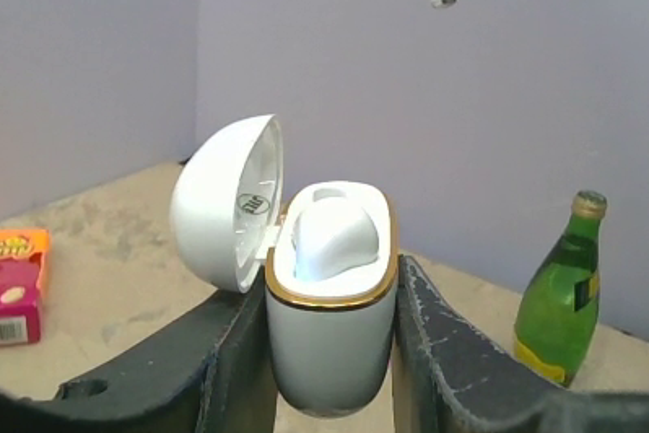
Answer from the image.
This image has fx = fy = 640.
which of the green bottle and the white charging case does the camera see from farther away The green bottle
Can I get the width of the white stemmed earbud @ (334, 233)? ~1.4 cm
From where this photo was taken, how far away is the white stemmed earbud @ (334, 233)? ~10.7 cm
